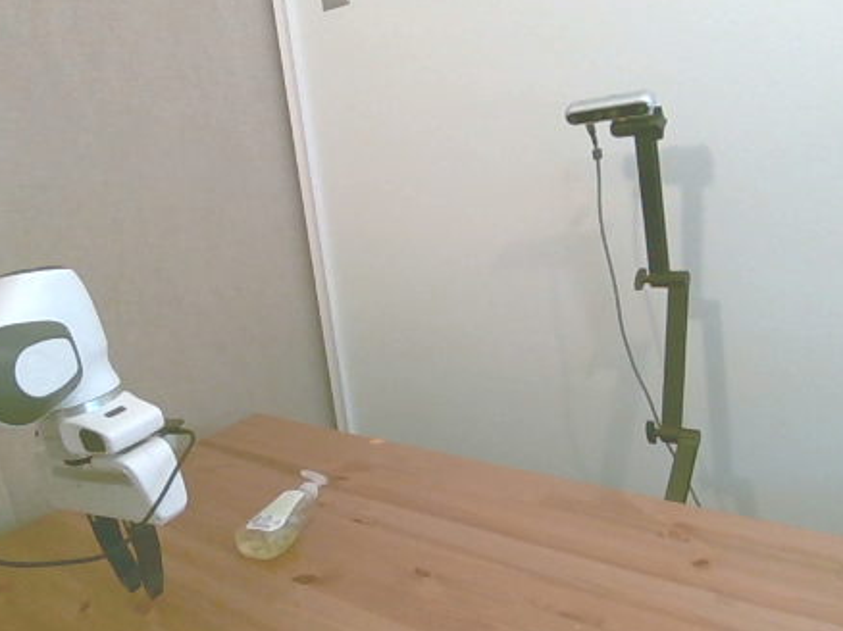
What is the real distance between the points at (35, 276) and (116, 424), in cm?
15.4
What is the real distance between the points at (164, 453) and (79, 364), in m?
0.113
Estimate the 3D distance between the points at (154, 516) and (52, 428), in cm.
12.8
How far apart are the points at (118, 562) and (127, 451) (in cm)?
16.5
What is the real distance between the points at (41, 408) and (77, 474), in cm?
15.0
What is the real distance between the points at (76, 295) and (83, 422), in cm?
12.0
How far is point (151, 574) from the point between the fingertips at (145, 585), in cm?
3.1
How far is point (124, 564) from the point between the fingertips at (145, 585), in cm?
3.2
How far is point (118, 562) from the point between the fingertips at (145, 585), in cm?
3.8
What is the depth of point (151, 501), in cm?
70.0
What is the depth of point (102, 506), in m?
0.759
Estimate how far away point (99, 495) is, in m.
0.756
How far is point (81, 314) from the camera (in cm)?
71.8
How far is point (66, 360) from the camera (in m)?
0.672
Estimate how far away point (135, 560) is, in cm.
77.2
